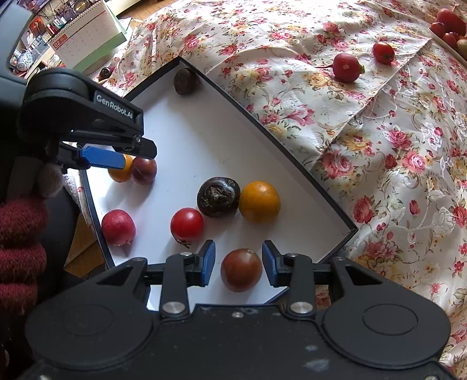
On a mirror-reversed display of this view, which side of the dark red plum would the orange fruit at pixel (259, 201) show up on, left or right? Left.
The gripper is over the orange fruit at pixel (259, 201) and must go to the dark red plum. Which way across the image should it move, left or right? Left.
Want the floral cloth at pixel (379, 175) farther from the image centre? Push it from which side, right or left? Left.
